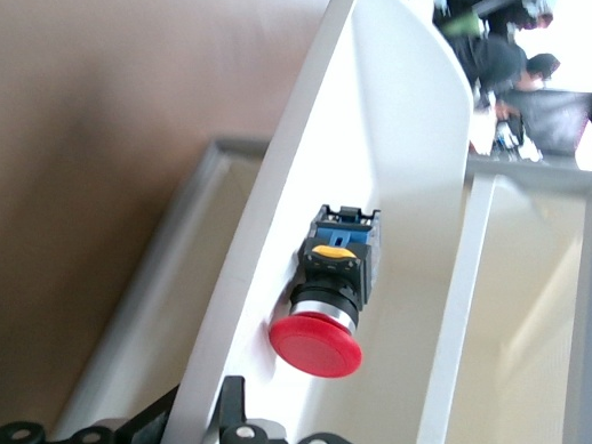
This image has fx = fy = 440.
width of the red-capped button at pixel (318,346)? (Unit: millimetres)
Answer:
~38 mm
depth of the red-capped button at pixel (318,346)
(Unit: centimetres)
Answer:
~18.2 cm
